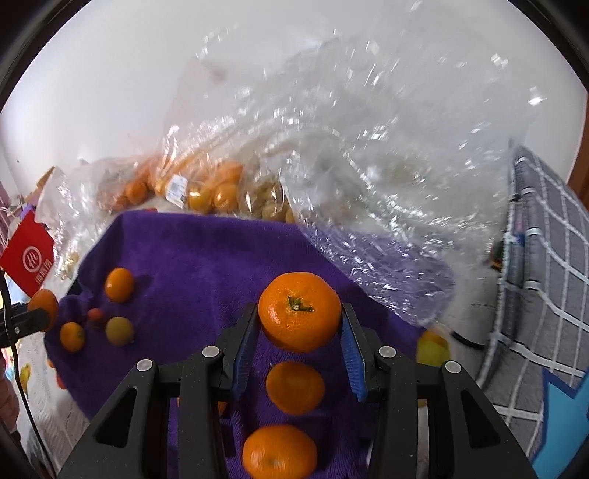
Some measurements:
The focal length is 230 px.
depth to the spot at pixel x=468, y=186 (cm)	10.9
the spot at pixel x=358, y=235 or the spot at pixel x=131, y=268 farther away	spot at pixel x=131, y=268
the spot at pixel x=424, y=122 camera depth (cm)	11.1
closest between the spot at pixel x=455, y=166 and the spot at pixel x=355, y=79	spot at pixel x=455, y=166
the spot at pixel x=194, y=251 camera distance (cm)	20.6
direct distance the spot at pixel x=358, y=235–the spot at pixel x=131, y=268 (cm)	23.8
